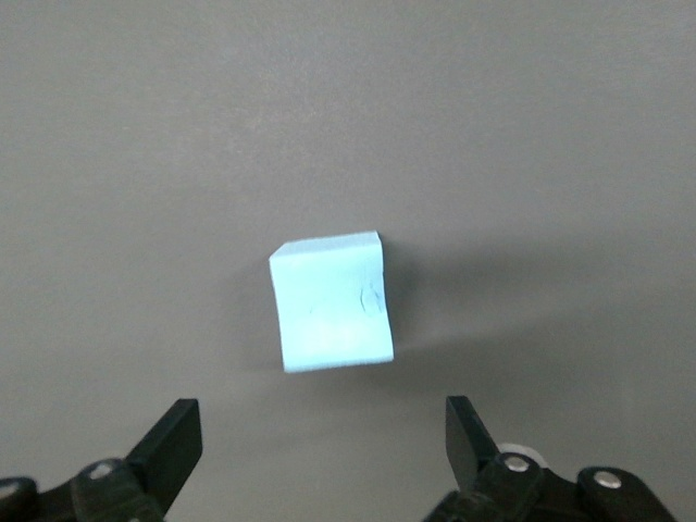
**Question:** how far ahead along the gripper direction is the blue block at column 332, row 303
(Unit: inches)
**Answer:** About 1.6 inches

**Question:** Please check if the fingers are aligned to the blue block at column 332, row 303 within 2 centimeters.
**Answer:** No

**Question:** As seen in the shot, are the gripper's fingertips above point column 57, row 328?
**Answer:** No

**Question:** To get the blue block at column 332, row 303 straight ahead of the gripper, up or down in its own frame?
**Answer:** Up

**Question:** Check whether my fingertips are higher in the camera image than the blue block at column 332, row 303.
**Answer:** No

